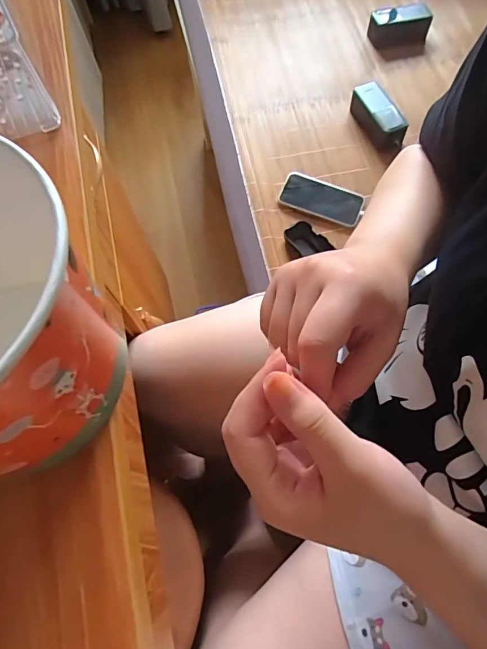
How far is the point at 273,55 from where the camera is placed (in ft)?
2.970

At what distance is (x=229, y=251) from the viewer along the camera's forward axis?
1257 mm

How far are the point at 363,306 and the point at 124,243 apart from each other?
55.6cm

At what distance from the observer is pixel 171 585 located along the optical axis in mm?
502

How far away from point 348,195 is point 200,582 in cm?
63.3

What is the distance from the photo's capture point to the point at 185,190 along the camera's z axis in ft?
4.553

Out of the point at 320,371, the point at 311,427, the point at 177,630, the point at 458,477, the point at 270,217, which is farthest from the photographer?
the point at 270,217

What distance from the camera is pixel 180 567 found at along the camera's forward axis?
1.682 feet

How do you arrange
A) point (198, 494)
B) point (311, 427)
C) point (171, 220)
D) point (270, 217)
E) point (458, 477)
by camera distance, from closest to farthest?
point (311, 427), point (458, 477), point (270, 217), point (198, 494), point (171, 220)

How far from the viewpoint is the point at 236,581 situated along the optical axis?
1.880ft

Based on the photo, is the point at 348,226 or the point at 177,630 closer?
the point at 177,630

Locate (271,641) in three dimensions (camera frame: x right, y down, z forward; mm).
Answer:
(31, 318, 433)

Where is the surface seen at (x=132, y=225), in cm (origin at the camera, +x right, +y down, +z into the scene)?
(-18.4, -17.0, 74.2)

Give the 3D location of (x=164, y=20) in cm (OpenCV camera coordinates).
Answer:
(-29.0, -116.0, 163.9)

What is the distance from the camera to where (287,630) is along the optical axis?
435 mm

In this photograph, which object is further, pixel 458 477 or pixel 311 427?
pixel 458 477

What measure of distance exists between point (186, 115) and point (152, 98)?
124 mm

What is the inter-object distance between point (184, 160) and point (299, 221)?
2.807 ft

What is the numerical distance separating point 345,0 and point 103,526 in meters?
1.189

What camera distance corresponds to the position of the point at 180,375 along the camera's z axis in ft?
1.763

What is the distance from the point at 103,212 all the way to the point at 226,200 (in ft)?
1.338

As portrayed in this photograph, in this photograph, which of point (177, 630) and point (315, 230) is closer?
point (177, 630)

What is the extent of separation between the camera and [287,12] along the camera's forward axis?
0.970 meters
